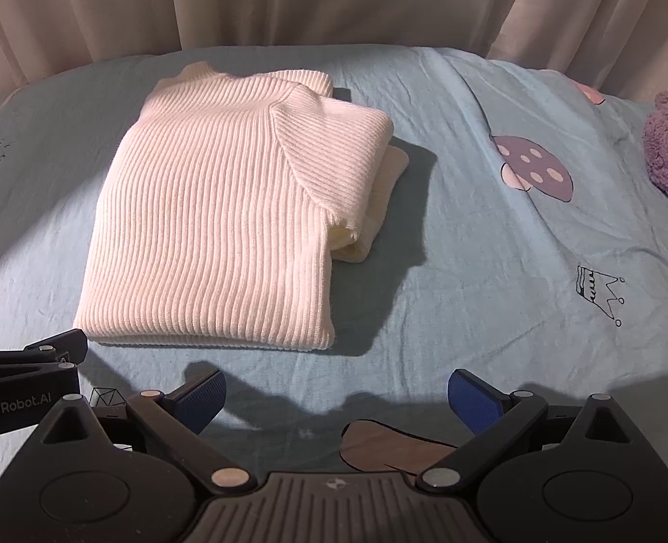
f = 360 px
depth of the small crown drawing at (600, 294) About 23.3 centimetres.
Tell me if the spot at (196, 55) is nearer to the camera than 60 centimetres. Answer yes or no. yes
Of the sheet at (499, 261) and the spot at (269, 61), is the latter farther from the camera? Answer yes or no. yes
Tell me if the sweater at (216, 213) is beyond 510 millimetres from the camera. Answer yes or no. no
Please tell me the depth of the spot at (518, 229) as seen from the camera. It's roughly 27.7 centimetres from the lens.
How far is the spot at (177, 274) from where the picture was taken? It's roughly 21.7 centimetres from the lens.
